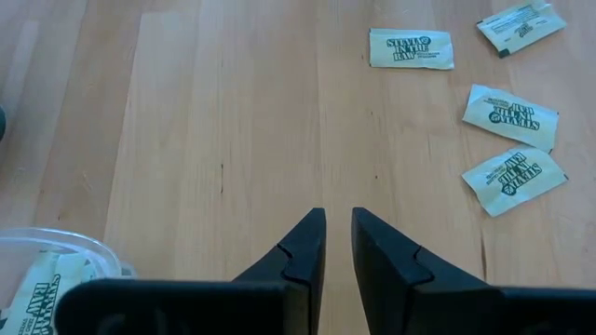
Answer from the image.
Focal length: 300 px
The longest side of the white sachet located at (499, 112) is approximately 6 cm.
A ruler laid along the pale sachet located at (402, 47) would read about 6 cm.
